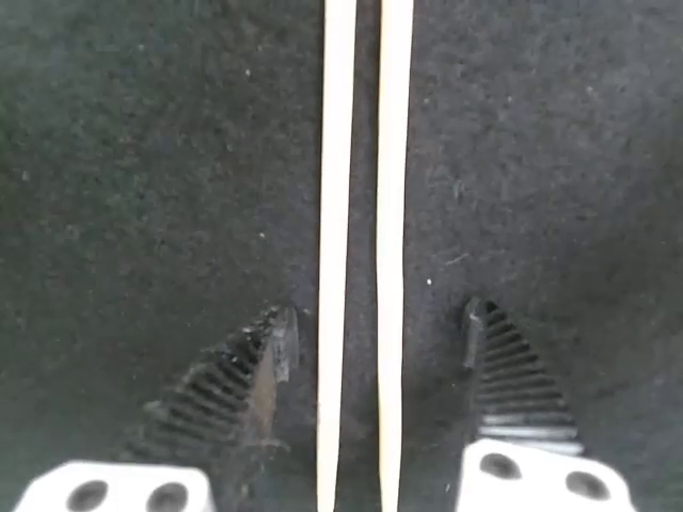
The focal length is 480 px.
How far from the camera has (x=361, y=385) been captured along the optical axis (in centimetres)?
12.7

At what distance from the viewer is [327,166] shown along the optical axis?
0.107m

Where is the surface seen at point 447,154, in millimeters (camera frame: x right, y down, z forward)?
(25, -21, 109)

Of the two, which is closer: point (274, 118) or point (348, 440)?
point (274, 118)

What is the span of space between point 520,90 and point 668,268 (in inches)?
2.37

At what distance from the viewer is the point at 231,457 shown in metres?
0.082

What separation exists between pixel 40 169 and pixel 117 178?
1.6 centimetres

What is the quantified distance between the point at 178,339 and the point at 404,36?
0.087 meters

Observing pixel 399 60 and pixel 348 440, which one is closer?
pixel 399 60

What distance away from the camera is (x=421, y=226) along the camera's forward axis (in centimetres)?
11.4

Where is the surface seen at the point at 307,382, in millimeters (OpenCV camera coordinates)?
(-7, 35, 126)

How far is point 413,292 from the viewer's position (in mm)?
120

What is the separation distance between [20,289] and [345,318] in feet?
0.253

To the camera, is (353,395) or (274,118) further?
(353,395)

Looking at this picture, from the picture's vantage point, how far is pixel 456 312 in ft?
0.400

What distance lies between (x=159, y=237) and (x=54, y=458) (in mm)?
71

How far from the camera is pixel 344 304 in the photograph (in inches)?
4.63

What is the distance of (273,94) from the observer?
0.103 metres

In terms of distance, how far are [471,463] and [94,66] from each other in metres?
0.103

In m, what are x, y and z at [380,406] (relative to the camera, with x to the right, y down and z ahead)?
(0.012, 0.042, 0.128)

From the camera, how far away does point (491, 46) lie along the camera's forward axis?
4.02 inches
